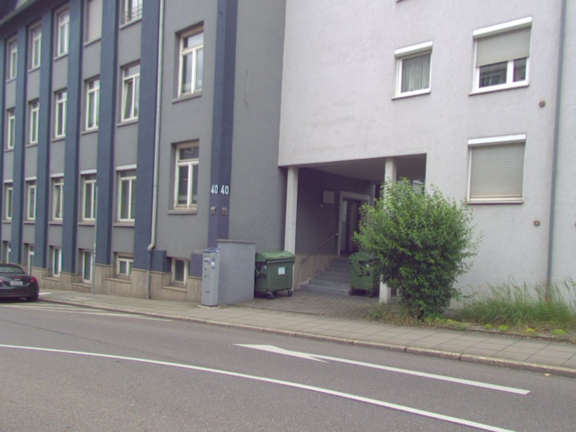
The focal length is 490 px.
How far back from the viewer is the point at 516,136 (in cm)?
1190

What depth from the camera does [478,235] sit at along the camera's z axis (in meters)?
12.4

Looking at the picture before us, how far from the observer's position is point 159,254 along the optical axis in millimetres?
17073

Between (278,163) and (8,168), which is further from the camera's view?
(8,168)

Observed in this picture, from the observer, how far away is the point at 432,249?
1036 centimetres

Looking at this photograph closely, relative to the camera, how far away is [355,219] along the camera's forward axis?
21.6 m

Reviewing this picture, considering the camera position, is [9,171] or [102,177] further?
[9,171]

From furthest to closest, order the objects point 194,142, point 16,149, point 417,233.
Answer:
1. point 16,149
2. point 194,142
3. point 417,233

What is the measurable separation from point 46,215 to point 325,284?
1424 centimetres

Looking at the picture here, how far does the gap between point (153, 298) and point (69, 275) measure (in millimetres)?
6417

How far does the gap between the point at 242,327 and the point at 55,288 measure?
14.6 metres

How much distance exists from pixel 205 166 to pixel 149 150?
10.1 feet

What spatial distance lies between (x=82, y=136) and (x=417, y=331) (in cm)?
1727

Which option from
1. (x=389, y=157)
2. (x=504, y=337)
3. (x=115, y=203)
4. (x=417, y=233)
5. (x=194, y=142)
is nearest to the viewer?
(x=504, y=337)

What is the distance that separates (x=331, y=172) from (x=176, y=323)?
30.7 feet

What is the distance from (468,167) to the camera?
12.7 meters

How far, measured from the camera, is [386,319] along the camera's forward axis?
11017 mm

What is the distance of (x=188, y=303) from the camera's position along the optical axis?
15639 mm

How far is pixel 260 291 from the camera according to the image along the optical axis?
15.3m

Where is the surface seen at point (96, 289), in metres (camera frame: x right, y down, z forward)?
(-7.67, 2.86, 19.64)

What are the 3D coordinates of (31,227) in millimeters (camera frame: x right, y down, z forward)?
(-12819, 556, 24743)

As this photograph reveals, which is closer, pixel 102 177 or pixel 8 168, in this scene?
pixel 102 177

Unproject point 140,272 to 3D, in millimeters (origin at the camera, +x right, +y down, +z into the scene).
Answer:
(-5306, 1993, 17662)
